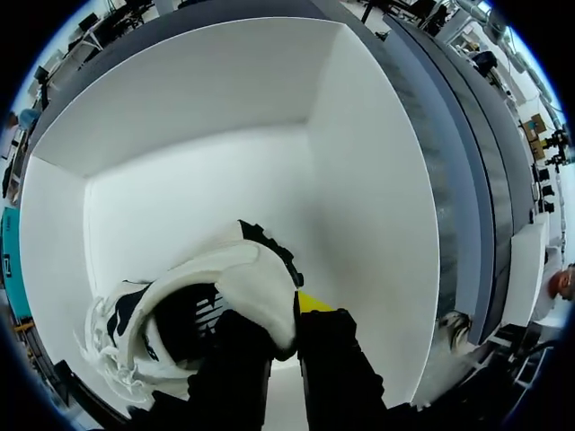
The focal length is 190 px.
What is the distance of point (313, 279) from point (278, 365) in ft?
0.382

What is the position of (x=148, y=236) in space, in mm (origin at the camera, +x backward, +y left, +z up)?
(-180, 161, -19)

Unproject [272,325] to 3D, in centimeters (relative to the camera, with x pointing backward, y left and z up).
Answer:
(-7.9, 0.6, -4.9)

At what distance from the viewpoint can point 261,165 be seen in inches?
7.86

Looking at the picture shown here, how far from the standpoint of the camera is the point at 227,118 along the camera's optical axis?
17.8cm

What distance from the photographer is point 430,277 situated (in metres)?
0.064

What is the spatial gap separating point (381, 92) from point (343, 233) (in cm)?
11.9

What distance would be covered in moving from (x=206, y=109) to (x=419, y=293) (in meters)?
0.219

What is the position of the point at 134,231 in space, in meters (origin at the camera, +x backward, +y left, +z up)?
(-0.179, 0.187, -0.014)

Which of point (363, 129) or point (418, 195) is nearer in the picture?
point (418, 195)

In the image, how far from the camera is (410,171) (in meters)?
0.072

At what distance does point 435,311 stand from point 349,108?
0.132 metres

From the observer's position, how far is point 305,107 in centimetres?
17.9

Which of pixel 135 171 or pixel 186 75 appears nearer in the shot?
pixel 186 75

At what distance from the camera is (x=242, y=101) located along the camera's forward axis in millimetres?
155

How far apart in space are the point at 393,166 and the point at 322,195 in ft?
0.386

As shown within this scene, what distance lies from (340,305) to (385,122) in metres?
0.178

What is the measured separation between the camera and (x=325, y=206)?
197mm

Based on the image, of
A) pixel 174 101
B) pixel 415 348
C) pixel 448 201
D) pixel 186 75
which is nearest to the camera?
pixel 415 348

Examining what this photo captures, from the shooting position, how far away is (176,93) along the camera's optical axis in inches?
4.60

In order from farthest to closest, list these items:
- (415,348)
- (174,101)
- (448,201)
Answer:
(448,201) → (174,101) → (415,348)

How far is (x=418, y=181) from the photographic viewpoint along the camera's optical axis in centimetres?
6.8

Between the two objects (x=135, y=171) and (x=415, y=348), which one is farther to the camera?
(x=135, y=171)
